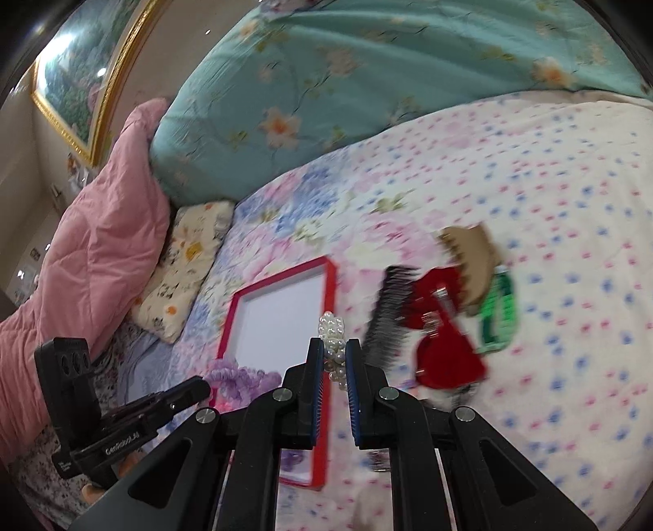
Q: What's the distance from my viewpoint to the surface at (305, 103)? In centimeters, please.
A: 39.9 centimeters
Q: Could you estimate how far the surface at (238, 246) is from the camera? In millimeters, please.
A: 606 millimeters
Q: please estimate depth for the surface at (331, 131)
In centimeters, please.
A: 44.2 centimeters
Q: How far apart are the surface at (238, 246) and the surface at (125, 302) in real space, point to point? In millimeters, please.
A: 369 millimeters
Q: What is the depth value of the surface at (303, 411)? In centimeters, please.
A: 7.5 centimeters
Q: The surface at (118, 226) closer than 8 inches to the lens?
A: no
